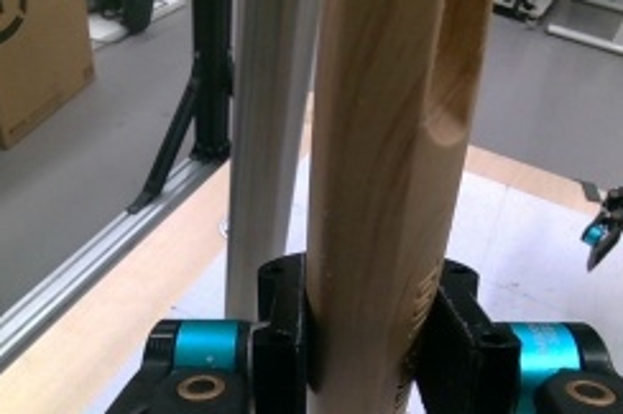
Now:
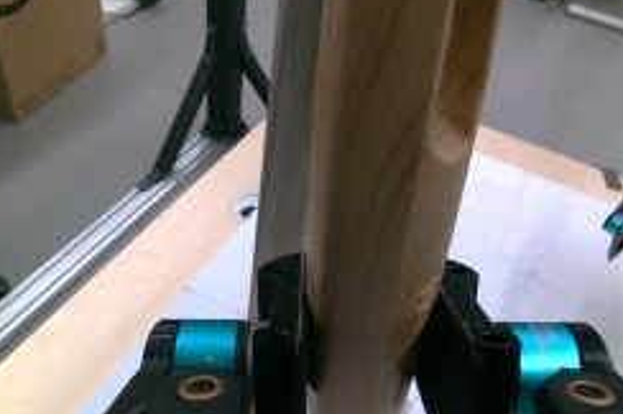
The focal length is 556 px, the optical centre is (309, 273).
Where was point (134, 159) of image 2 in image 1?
[123, 183]
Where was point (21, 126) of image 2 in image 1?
[10, 152]
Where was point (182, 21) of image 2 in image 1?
[169, 47]
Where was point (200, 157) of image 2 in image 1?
[188, 179]
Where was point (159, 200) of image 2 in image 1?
[149, 222]
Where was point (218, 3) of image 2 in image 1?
[204, 29]
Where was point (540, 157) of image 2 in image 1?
[520, 172]
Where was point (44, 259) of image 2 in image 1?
[34, 283]
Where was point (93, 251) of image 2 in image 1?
[82, 275]
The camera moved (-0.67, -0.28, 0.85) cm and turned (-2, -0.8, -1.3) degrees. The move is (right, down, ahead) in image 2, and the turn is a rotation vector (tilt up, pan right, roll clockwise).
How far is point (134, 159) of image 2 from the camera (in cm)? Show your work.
Match in image 1: (123, 183)
Lens distortion: small
Corrected for the turn = (123, 183) rotated by (2, 0.8, 1.3) degrees = (133, 159)
Disparity in x = 133 - 134 = -1 px, too small to triangulate
Depth by eye ≈ 163.6 cm
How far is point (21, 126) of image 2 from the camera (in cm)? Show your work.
Match in image 1: (10, 152)
Lens distortion: small
Corrected for the turn = (10, 152) rotated by (2, 0.8, 1.3) degrees = (21, 126)
Disparity in x = 21 - 21 = 0 px, too small to triangulate
Depth by eye ≈ 167.4 cm
